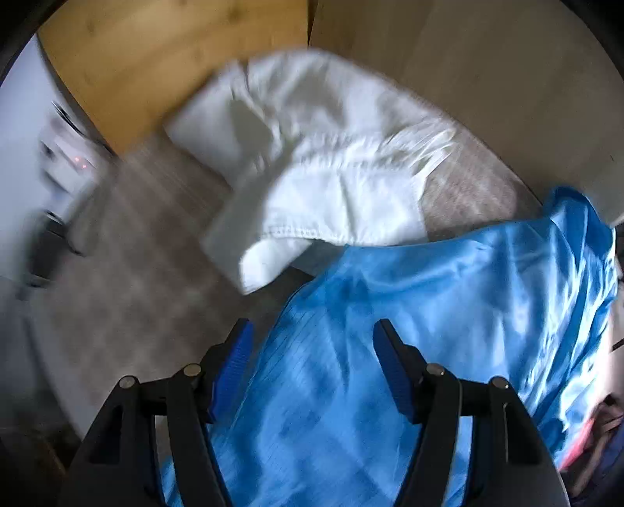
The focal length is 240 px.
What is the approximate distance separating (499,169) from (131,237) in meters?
0.501

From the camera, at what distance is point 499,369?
15.1 cm

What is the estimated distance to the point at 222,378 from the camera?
0.245 feet

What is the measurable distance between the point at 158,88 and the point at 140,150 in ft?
0.299

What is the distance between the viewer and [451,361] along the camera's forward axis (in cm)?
16.1

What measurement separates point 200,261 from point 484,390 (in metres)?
0.233

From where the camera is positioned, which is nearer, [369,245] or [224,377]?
[224,377]

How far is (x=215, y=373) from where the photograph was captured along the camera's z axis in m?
0.075

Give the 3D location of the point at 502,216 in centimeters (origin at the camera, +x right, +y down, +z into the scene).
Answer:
(25.1, -5.8, 23.8)

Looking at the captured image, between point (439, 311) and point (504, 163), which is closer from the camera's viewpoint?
point (439, 311)

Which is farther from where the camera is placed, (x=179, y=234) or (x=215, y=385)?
(x=179, y=234)

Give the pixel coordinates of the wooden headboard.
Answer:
(176, 59)

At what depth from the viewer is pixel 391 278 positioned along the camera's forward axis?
0.567 ft

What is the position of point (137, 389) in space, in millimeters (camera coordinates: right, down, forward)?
(-63, 47, 60)

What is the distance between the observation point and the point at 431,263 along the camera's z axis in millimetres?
173

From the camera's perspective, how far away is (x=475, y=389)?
0.064 meters

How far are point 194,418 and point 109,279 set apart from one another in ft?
0.806

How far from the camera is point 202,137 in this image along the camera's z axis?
0.220 meters

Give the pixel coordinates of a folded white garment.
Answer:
[312,168]
